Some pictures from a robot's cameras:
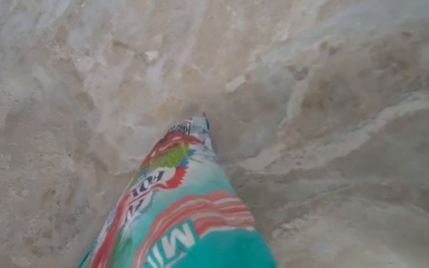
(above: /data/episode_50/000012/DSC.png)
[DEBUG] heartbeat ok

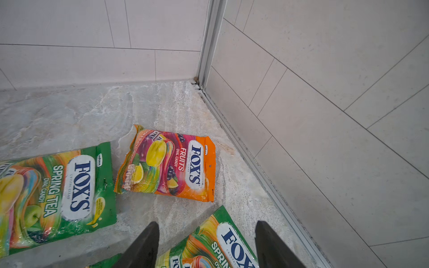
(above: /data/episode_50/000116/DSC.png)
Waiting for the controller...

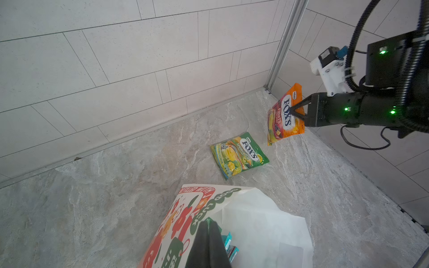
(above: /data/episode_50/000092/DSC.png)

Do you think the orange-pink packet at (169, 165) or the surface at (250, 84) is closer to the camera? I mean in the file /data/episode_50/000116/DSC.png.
the orange-pink packet at (169, 165)
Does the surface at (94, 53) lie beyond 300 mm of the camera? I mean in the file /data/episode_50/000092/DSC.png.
yes
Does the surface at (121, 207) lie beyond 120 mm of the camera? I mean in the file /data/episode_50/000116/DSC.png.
yes
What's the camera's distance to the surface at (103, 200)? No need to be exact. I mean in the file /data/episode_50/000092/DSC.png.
roughly 446 mm
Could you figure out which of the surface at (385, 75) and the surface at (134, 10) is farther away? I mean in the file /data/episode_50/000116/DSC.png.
the surface at (134, 10)
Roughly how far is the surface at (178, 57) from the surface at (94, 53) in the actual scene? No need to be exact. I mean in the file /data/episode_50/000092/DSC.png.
roughly 229 mm
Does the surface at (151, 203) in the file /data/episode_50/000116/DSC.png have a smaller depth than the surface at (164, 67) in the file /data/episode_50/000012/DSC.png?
no
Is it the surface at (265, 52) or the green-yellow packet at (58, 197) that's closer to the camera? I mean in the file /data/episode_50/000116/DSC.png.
the green-yellow packet at (58, 197)
